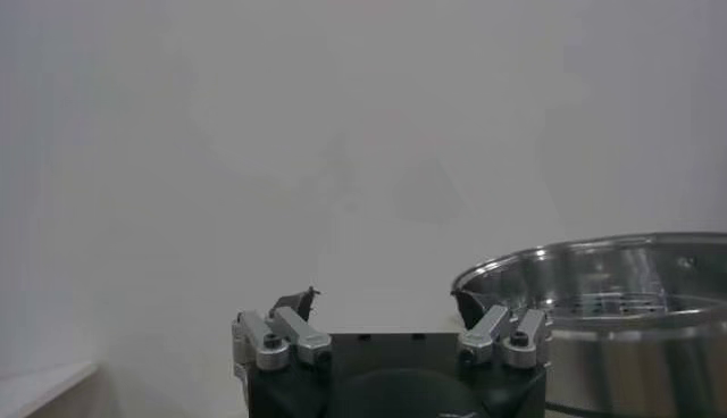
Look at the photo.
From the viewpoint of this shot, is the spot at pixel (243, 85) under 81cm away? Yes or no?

Yes

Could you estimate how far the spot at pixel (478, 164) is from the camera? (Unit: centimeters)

About 67.4cm

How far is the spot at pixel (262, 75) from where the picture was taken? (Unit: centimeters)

About 63.2cm

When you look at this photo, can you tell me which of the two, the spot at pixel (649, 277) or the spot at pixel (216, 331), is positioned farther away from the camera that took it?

The spot at pixel (216, 331)

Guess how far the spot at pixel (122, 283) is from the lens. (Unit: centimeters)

About 64.5cm

